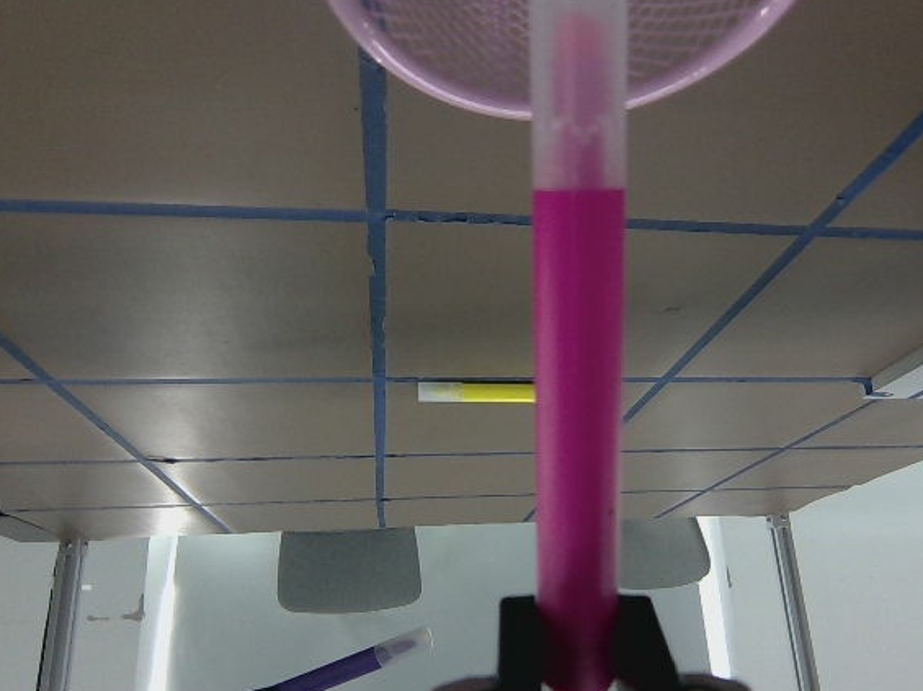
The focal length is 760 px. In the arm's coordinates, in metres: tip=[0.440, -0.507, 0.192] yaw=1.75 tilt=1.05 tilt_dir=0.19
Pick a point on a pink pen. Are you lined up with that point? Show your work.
Pink pen: at (575, 10)
Going straight down, the gripper lands: above the image
Offset right in the image ≈ 0.001 m
Offset up in the image ≈ 0.092 m (measured in the arm's xy plane; from this camera angle, the point appears below the landing spot)
Image right, in the arm's axes = (cos(yaw), sin(yaw)) = (cos(1.75), sin(1.75)) = (-0.178, 0.984)
Image up, in the arm's axes = (-sin(yaw), cos(yaw)) = (-0.984, -0.178)
Move = offset right * image right + offset up * image up = 0.001 * (-0.178, 0.984) + 0.092 * (-0.984, -0.178) = (-0.091, -0.015) m
Target = tip + move = (0.440, -0.507) + (-0.091, -0.015) = (0.349, -0.522) m
Length of the move = sqrt((-0.091)^2 + (-0.015)^2) = 0.092 m
Lined up (within 0.02 m)? 0.092 >= 0.02, so no
